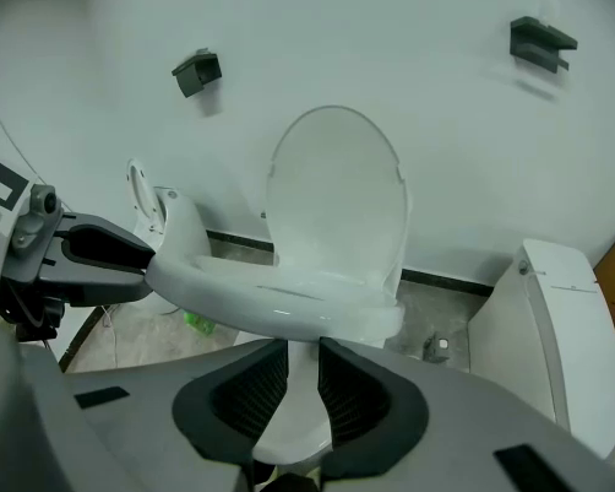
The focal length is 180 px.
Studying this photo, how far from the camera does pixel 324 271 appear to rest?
0.527 meters

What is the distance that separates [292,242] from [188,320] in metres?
0.679

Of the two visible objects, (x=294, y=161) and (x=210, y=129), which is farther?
(x=210, y=129)

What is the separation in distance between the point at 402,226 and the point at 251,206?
0.840 m

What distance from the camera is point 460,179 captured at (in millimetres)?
516

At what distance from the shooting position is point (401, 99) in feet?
1.450

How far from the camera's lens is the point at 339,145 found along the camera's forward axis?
1.131 ft

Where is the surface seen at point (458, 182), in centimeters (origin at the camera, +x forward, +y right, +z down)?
(52.3, 51.8, -22.0)

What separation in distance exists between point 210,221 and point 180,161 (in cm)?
48.0

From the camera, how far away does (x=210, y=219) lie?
50.22 inches

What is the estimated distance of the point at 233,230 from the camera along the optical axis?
1.251 metres

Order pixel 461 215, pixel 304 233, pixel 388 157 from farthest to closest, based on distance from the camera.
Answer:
1. pixel 461 215
2. pixel 304 233
3. pixel 388 157

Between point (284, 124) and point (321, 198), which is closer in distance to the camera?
point (321, 198)

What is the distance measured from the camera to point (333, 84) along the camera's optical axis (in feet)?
1.569

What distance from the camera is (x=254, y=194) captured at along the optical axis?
0.943 meters

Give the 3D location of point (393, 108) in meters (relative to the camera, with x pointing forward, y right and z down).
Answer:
(0.467, 0.265, -0.419)

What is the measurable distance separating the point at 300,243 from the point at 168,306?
3.223ft
